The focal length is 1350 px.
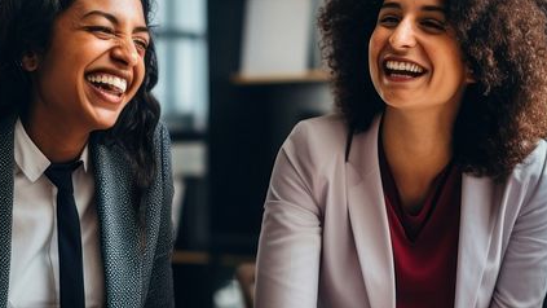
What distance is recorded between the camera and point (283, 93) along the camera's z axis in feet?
20.1

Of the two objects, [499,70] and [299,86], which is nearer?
[499,70]

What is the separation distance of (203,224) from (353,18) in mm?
3859

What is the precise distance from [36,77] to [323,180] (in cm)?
50

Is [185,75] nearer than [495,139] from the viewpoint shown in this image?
No

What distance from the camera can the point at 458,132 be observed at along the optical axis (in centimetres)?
239

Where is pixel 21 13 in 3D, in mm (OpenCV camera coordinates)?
(-413, -229, 2197)

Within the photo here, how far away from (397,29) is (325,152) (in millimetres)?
247

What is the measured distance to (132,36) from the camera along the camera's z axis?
7.18 feet

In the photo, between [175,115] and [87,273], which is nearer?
[87,273]

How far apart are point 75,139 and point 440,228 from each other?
62 centimetres

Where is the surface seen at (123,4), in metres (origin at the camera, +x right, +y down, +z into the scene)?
(-0.25, -0.24, 2.20)

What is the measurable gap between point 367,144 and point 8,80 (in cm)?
62

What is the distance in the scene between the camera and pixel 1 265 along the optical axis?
203 centimetres

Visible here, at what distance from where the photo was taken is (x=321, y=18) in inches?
103

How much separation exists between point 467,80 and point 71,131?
707 millimetres

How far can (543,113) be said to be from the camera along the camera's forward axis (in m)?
2.40

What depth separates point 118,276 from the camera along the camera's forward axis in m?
2.10

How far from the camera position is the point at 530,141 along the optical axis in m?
2.31

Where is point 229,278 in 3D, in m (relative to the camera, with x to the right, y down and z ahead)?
(-0.20, 0.56, 6.12)

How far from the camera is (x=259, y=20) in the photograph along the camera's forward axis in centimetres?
605
